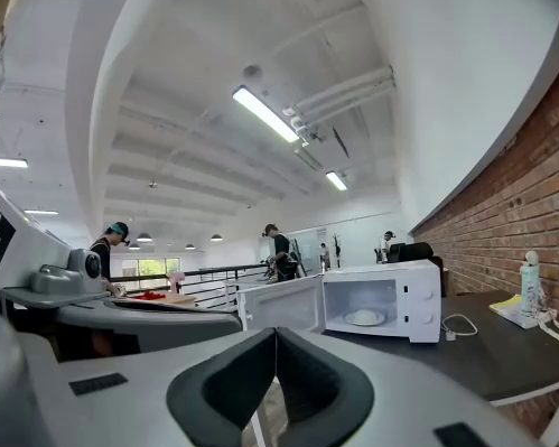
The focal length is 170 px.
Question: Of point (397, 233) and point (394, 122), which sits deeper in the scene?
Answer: point (397, 233)

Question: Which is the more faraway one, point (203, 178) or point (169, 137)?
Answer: point (203, 178)

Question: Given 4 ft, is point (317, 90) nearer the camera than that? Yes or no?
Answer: no

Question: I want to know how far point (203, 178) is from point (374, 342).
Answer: roughly 15.9 ft

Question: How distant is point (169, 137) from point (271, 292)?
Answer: roughly 11.5 ft

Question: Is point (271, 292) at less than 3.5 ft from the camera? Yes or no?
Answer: yes

